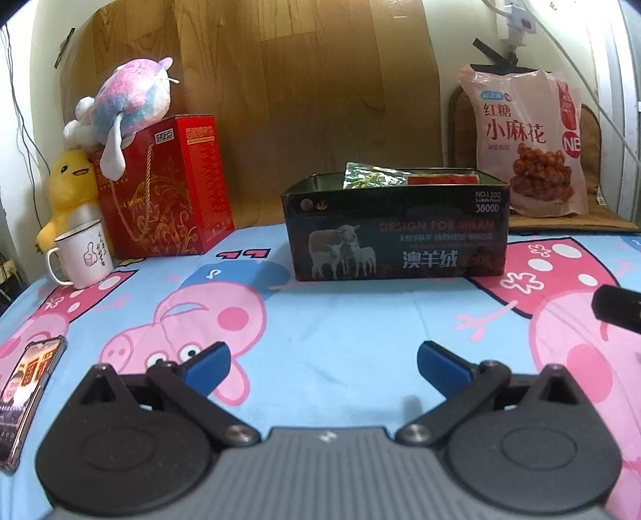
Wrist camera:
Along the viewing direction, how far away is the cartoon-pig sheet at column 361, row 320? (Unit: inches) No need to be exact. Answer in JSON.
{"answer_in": 9}
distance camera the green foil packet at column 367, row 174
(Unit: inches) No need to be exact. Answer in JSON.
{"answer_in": 11}
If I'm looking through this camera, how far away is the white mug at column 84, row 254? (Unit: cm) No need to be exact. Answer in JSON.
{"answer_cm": 32}
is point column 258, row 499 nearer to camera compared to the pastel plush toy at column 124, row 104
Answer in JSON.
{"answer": true}
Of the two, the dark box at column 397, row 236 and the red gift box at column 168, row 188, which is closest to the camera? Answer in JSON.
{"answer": "dark box"}
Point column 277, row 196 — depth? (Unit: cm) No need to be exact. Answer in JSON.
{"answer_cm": 49}
